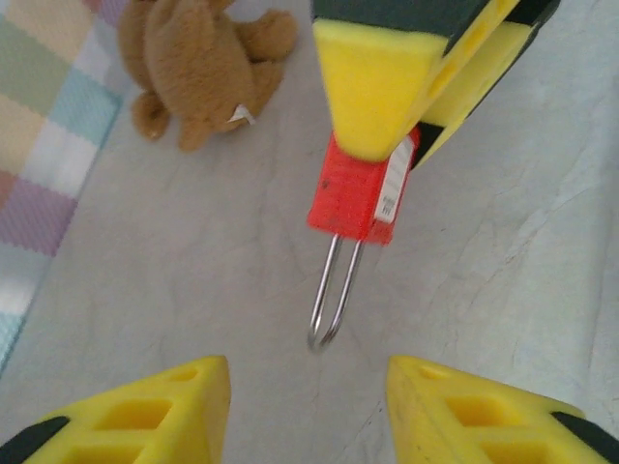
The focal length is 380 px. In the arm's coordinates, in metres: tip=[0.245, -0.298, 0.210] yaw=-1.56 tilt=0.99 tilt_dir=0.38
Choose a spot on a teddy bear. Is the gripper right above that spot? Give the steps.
Teddy bear: pixel (207, 70)
Spot straight below the gripper: (447, 396)
Gap right in the image ≈ -0.154 m
Gap up in the image ≈ 0.285 m
Image right, in the arm's axes = (cos(yaw), sin(yaw)) = (cos(-1.56), sin(-1.56)) = (0.011, -1.000)
Image up, in the arm's axes = (-sin(yaw), cos(yaw)) = (1.000, 0.011)
Move = gap right × image right + gap up × image up = -0.154 × (0.011, -1.000) + 0.285 × (1.000, 0.011) = (0.283, 0.157) m
Goal = tip + move = (0.245, -0.298) + (0.283, 0.157) = (0.528, -0.141) m
Distance to move = √(0.283² + 0.157²) = 0.324 m
Lined up (within 0.02 m)? 0.324 ≥ 0.02, so no
